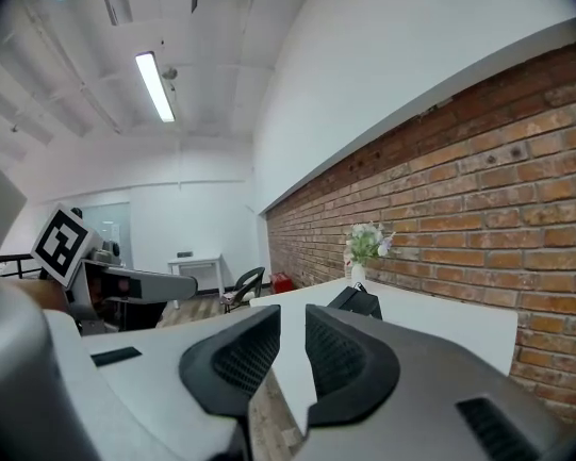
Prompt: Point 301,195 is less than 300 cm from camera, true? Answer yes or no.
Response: yes

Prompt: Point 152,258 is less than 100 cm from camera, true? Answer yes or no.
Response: no

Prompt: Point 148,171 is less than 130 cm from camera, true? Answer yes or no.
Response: no

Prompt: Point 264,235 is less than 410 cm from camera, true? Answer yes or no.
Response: yes

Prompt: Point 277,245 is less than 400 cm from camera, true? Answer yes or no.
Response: yes

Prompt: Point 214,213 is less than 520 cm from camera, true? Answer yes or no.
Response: yes

